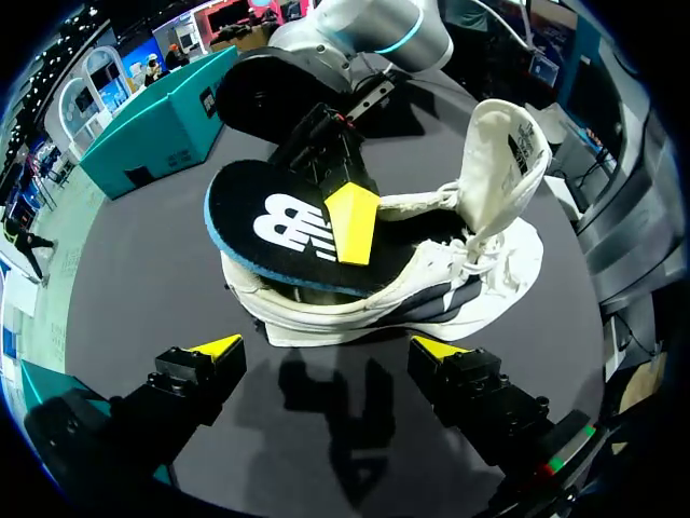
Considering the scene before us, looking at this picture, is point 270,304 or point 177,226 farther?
point 177,226

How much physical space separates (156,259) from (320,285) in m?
0.273

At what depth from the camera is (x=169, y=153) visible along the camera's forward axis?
0.275 metres

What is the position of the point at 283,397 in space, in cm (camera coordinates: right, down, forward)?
(-4.7, 12.1, 16.8)

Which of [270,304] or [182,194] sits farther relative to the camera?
[182,194]

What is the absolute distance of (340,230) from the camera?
113 mm

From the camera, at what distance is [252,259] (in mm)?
80

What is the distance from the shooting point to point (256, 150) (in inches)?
12.27

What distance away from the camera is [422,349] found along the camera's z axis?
0.094 m

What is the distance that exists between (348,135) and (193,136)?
0.296 meters

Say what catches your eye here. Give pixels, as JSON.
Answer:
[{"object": "tongue", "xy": [502, 150]}]

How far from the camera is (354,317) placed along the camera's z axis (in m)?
0.119

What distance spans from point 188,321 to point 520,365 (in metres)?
0.353

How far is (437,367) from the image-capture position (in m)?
0.076

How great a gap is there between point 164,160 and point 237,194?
1.157 feet

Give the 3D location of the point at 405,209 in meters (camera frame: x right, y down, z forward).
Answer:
(0.042, -0.030, 0.136)

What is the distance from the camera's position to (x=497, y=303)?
15.1 cm
